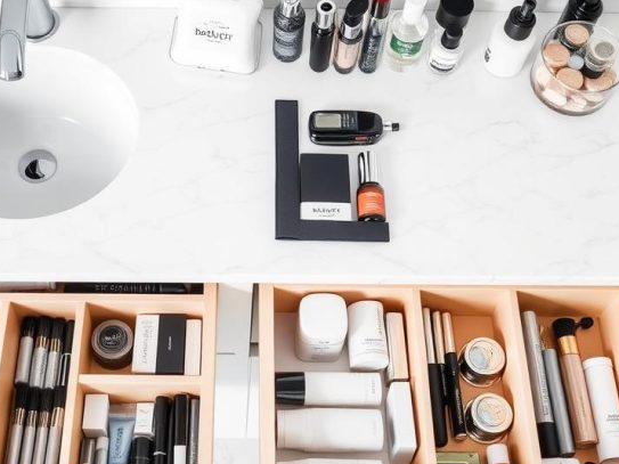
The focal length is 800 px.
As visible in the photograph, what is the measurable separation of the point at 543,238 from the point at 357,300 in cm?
28

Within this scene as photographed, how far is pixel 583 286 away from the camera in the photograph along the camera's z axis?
121 centimetres

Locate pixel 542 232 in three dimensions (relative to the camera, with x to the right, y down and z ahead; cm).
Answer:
(33, 0, 119)

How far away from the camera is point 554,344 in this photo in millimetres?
1246

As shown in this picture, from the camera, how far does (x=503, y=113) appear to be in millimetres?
1287

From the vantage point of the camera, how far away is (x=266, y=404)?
3.50 ft

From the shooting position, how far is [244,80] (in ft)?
4.20

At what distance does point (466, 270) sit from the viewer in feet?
3.79

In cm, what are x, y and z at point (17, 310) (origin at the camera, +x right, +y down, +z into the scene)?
(-44, 12, 116)

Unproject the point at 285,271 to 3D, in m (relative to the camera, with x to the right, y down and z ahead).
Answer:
(-0.03, 0.06, 1.13)

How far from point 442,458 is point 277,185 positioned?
45cm

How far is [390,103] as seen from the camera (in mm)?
1282

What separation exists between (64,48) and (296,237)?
19.9 inches

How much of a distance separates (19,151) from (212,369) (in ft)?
1.86

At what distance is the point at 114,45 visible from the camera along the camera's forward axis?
50.9 inches

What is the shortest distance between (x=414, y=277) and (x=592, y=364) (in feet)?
0.98

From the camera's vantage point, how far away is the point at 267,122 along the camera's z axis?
125 cm

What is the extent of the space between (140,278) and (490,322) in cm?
56
